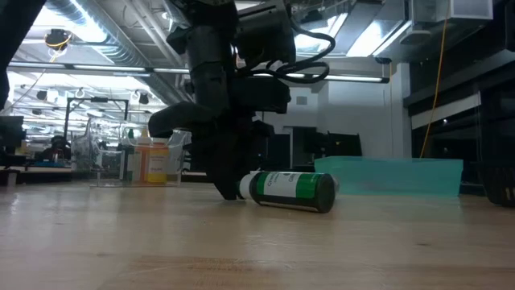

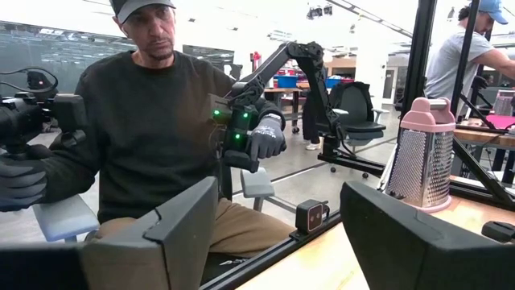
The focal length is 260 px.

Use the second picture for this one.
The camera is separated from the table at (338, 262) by 40.3 centimetres.
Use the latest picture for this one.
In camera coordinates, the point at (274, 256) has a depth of 39.8 centimetres.
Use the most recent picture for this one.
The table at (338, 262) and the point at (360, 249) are 36.0 centimetres apart.
